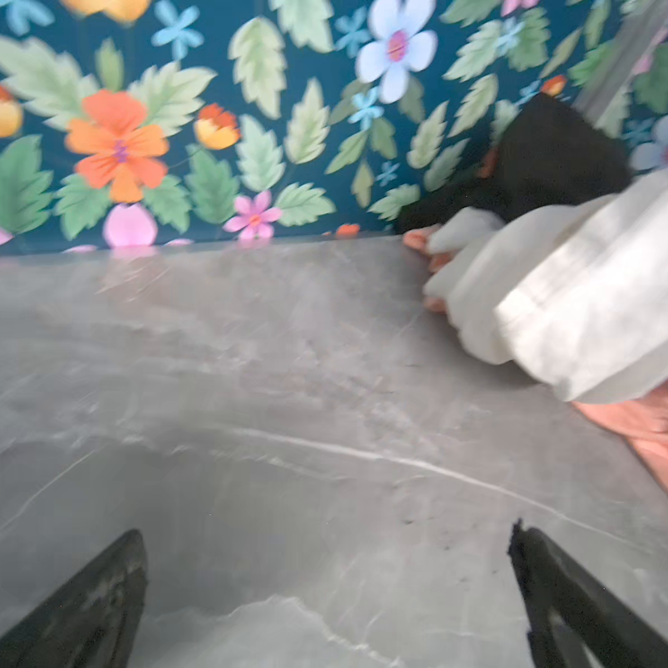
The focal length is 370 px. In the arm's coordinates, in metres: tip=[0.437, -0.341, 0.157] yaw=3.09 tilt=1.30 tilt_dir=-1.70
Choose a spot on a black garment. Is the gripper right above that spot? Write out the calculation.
Black garment: at (559, 163)
Spot straight below the gripper: (259, 662)
Error right in the picture ≈ 0.208 m
Error up in the picture ≈ 0.319 m
Picture right, in the arm's axes = (cos(yaw), sin(yaw)) = (cos(3.09), sin(3.09)) = (-0.999, 0.052)
Picture up, in the arm's axes = (-sin(yaw), cos(yaw)) = (-0.052, -0.999)
Move = error right · picture right + error up · picture up = 0.208 · (-0.999, 0.052) + 0.319 · (-0.052, -0.999) = (-0.224, -0.308) m
New position = tip + move = (0.437, -0.341) + (-0.224, -0.308) = (0.213, -0.649) m
Length of the move = √((-0.224)² + (-0.308)²) = 0.381 m
Lined up (within 0.02 m)? 0.381 ≥ 0.02, so no
